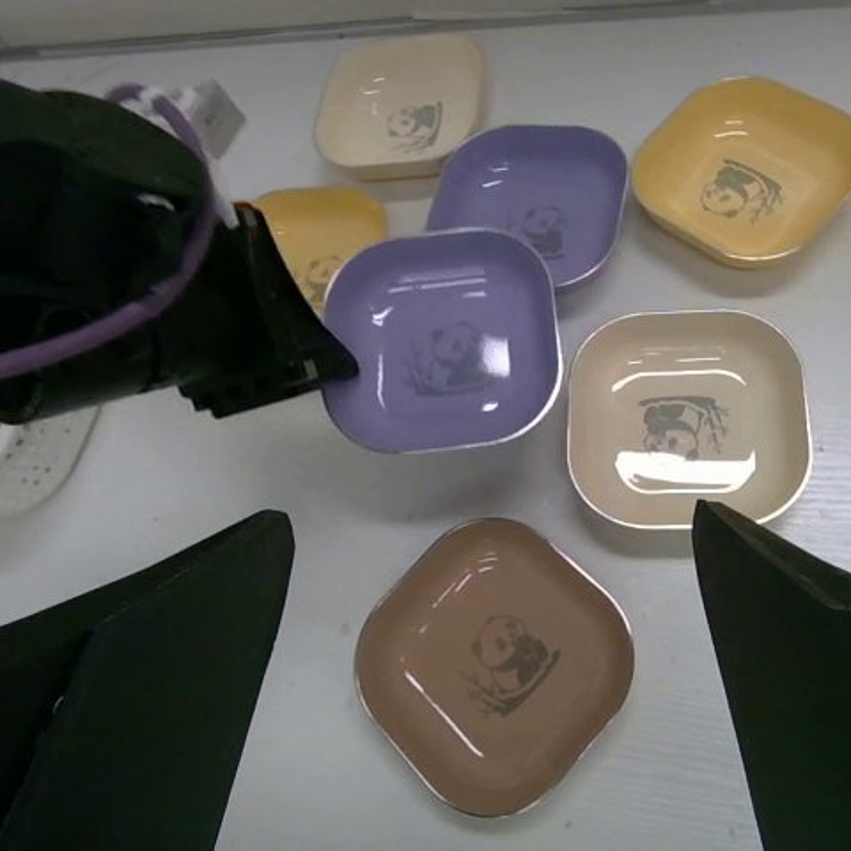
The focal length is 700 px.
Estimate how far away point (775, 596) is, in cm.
10.2
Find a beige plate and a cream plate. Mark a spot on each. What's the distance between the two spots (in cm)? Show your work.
Beige plate: at (495, 660), depth ≈ 42.3 cm
Cream plate: at (399, 105), depth ≈ 61.6 cm
Difference in the image plane ≈ 43.5 cm
Depth difference = 61.6 − 42.3 = 19.3 cm
Distance = √(difference in the image plane² + depth difference²) = √(43.5² + 19.3²) = 47.6 cm
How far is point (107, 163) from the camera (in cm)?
22.1
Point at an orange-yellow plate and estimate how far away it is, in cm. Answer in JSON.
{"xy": [321, 226], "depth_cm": 56.8}
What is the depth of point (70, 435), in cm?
52.3
